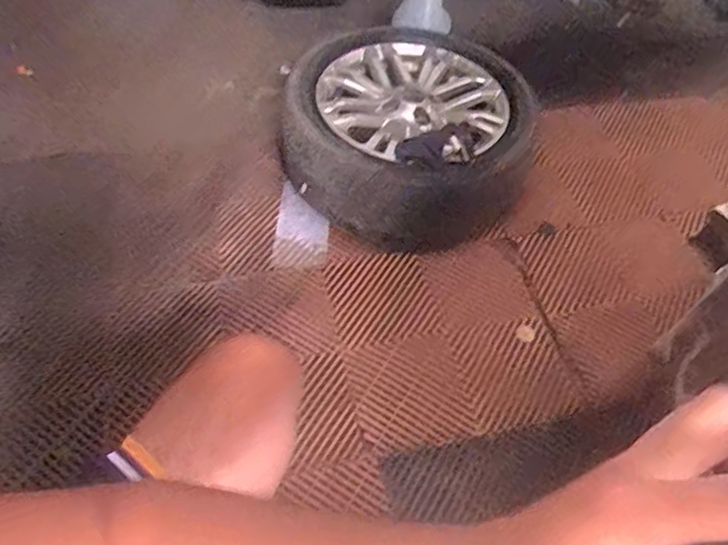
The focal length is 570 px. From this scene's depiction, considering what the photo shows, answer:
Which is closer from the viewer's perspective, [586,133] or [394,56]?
[394,56]

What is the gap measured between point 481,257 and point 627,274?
0.31 m

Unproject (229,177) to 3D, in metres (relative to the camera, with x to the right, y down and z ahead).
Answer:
(-0.306, -0.217, 1.294)

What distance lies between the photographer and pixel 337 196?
114.1 cm

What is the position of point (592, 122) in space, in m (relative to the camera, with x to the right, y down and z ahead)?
(0.617, -0.406, 1.531)

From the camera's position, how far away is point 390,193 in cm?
107.6

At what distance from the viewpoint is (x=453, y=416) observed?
0.98 m

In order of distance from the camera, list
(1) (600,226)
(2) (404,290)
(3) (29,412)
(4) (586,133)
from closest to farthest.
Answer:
(3) (29,412) < (2) (404,290) < (1) (600,226) < (4) (586,133)

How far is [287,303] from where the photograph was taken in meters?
1.08

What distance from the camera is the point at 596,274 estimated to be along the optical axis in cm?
120.5

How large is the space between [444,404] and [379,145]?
1.670ft

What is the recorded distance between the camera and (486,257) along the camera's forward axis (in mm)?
1199

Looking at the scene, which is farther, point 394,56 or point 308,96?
point 394,56

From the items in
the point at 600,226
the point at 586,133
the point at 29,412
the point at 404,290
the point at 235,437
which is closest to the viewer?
the point at 235,437

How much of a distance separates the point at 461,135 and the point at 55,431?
34.65 inches

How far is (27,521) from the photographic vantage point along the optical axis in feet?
0.95

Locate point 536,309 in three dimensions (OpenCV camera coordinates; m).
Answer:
(0.345, 0.075, 1.139)

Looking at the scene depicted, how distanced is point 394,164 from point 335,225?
236 millimetres

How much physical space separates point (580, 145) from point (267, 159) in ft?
2.56

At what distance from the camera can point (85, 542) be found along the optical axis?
0.30m

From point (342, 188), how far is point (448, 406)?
1.513 feet

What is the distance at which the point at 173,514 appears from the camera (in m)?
0.32

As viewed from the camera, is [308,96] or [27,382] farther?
[308,96]
